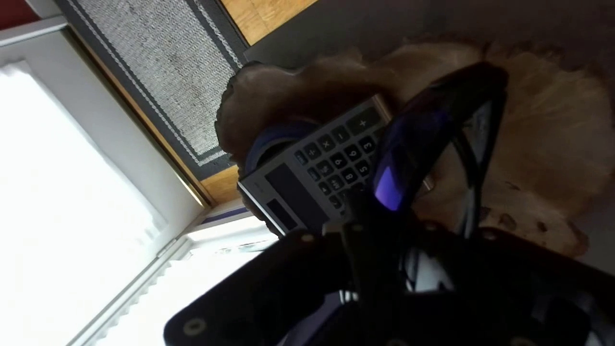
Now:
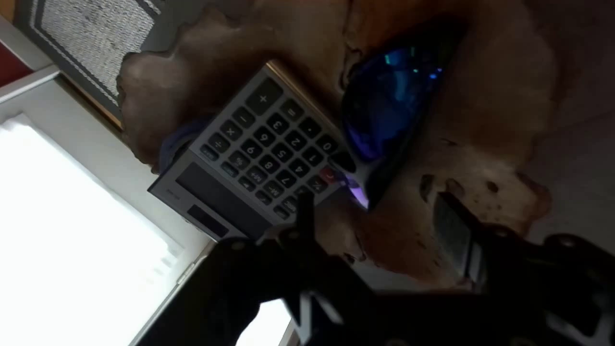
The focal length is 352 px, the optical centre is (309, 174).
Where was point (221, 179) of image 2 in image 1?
[303, 181]
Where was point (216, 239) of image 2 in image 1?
[284, 231]
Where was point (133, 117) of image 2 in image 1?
[230, 111]
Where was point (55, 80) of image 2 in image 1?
[61, 31]
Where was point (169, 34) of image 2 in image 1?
[278, 48]
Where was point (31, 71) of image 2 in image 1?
[39, 18]
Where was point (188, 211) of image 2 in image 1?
[267, 203]
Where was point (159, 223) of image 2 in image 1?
[147, 194]
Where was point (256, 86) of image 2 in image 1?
[359, 111]
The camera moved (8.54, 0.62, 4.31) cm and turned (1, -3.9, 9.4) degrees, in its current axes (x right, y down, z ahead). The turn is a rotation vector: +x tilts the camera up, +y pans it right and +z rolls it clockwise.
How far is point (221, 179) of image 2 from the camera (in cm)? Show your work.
In image 1: (303, 181)
Lens distortion: small
With the camera's turn undone = (303, 181) rotated by (-1, 3.9, -9.4) degrees = (329, 186)
Disparity in x = 329 - 221 = 108 px
Pixels from centre = 329 - 309 = 20 px
Depth = (focal length * move right - pixels from centre * move ahead) / disparity = (352 * 8.54 - 20 * 4.31) / 108 = (3006.08 - 86.2) / 108 = 2919.88 / 108 = 27.0 cm
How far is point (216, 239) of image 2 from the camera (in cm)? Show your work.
In image 1: (284, 231)
Lens distortion: small
With the camera's turn undone = (284, 231) rotated by (-1, 3.9, -9.4) degrees = (318, 239)
Disparity in x = 318 - 216 = 102 px
Pixels from centre = 318 - 309 = 9 px
Depth = (focal length * move right - pixels from centre * move ahead) / disparity = (352 * 8.54 - 9 * 4.31) / 102 = (3006.08 - 38.79) / 102 = 2967.29 / 102 = 29.1 cm
